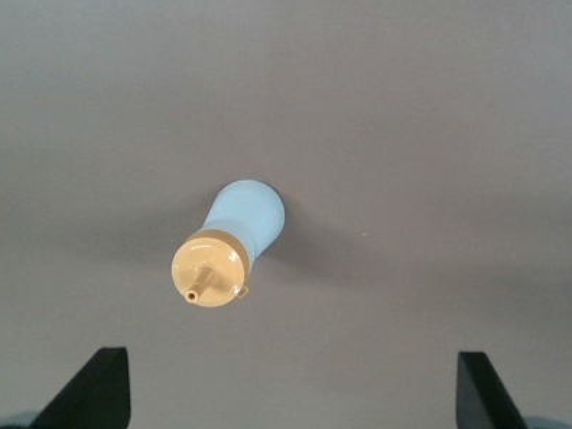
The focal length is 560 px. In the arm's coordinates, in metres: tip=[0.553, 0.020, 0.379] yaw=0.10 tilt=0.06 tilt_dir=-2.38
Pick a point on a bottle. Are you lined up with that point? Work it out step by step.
Bottle: at (246, 221)
Going straight down, the gripper lands at: (337, 161)
Gap right in the image ≈ -0.072 m
Gap up in the image ≈ -0.034 m
Image right, in the arm's axes = (cos(yaw), sin(yaw)) = (cos(0.10), sin(0.10)) = (0.995, 0.100)
Image up, in the arm's axes = (-sin(yaw), cos(yaw)) = (-0.100, 0.995)
Move = gap right * image right + gap up * image up = -0.072 * (0.995, 0.100) + (-0.034) * (-0.100, 0.995) = (-0.068, -0.041) m
Target = tip + move = (0.553, 0.020) + (-0.068, -0.041) = (0.485, -0.021) m
Length of the move = sqrt((-0.068)^2 + (-0.041)^2) = 0.079 m
Lined up (within 0.02 m)? 0.079 >= 0.02, so no
